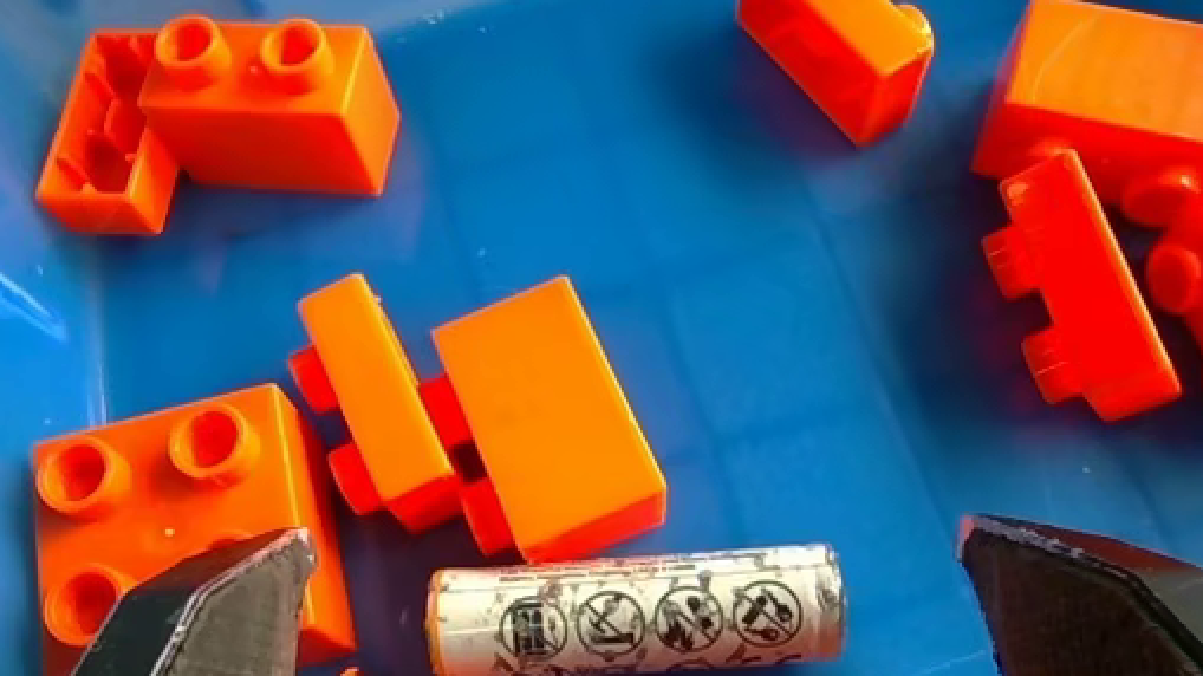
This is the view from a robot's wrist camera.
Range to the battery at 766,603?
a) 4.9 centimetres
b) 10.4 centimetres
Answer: b
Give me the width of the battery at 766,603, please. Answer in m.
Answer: 0.013 metres
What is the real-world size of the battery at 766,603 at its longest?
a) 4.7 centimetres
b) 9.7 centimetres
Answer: a
